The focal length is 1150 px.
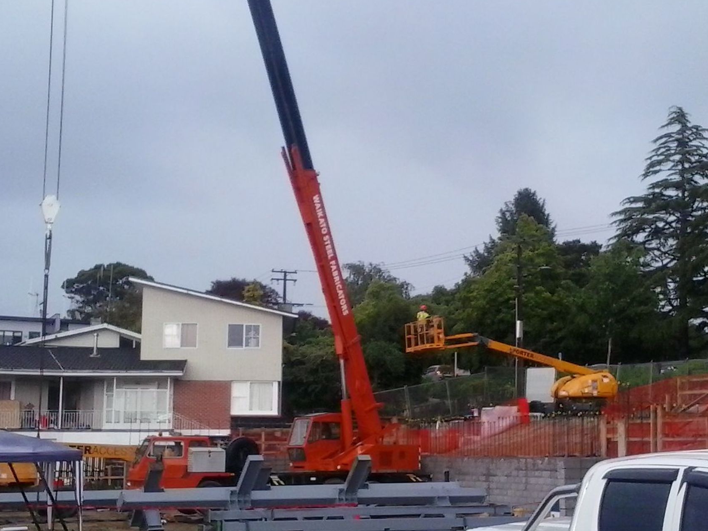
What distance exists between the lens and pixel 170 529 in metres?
26.0

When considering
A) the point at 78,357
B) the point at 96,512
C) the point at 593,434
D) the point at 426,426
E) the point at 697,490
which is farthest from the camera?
the point at 78,357

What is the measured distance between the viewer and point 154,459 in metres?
29.3

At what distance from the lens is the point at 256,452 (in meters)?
31.0

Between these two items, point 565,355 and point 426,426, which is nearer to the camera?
point 426,426

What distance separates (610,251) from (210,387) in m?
19.4

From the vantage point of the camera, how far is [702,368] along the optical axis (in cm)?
3545

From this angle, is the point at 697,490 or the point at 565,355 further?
the point at 565,355

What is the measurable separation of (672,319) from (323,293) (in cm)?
2803

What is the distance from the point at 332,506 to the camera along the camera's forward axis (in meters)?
20.1

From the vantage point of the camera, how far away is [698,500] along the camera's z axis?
6.15 m

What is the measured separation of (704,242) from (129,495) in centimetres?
3690

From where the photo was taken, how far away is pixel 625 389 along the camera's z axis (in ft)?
103

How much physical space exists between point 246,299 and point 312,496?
57.4 metres

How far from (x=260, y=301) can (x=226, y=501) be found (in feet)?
198

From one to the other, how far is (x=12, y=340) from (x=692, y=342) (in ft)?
142

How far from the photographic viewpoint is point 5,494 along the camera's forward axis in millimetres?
21661

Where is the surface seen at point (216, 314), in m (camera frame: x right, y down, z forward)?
(-6.16, 2.21, 51.66)

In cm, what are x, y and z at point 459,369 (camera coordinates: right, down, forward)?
(603, 596, 6517)

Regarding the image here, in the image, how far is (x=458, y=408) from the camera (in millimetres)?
45150

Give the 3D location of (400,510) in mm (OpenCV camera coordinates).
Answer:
(815, 4247, 19793)

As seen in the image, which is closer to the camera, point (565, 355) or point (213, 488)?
point (213, 488)

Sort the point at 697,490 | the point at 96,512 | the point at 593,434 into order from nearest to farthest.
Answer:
the point at 697,490
the point at 593,434
the point at 96,512
